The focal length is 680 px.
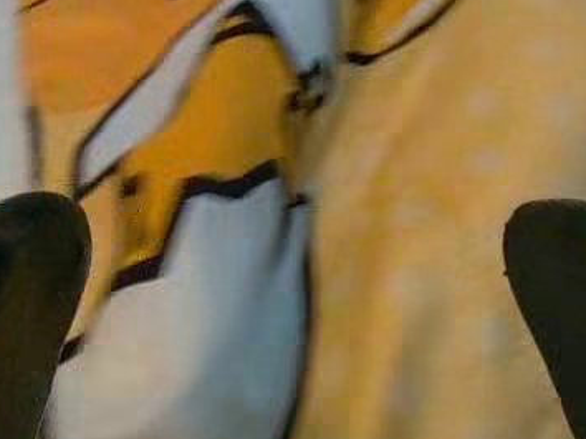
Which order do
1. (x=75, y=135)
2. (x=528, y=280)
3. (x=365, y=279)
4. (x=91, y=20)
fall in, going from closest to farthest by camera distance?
(x=528, y=280)
(x=365, y=279)
(x=75, y=135)
(x=91, y=20)

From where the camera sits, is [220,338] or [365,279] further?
[365,279]

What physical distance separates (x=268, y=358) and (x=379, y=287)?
0.143ft

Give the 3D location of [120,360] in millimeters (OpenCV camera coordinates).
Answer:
(-46, 37, 178)

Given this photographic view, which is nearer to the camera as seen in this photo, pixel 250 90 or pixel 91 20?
pixel 250 90

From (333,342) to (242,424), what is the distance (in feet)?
0.136

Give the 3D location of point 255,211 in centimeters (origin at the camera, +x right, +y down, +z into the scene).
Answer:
(-1.1, -0.2, 19.8)

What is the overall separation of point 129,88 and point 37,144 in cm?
4.8

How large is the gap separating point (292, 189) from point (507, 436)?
9.8 centimetres

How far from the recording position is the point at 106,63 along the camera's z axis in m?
0.315

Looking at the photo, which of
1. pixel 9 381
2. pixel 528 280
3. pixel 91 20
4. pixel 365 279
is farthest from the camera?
pixel 91 20

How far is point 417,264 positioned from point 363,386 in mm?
42

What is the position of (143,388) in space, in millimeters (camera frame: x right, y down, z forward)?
(-38, 43, 172)

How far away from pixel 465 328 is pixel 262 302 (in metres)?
0.061

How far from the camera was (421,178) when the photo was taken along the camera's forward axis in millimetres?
234

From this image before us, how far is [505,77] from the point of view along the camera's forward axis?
0.251 m

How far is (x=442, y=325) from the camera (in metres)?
0.204

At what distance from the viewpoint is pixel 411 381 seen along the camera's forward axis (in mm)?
197

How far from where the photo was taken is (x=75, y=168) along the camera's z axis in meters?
0.265

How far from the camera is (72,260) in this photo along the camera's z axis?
0.098m

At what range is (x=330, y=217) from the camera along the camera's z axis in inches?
9.34

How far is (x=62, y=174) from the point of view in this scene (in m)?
0.267

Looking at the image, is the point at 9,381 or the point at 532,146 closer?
the point at 9,381
